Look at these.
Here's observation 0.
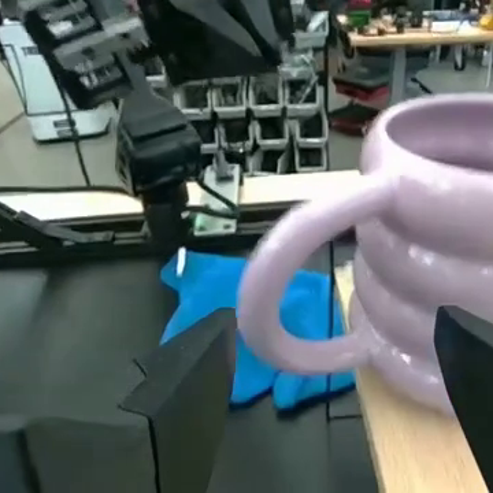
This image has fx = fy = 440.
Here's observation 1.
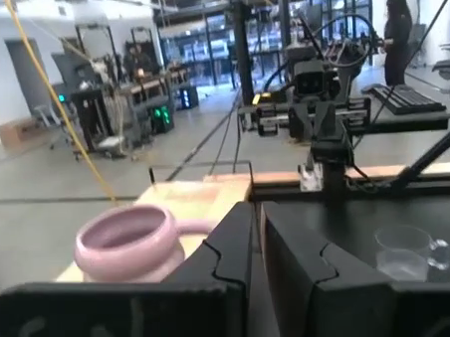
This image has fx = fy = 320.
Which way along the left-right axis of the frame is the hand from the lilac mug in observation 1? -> Right.
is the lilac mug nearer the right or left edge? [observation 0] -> Right.
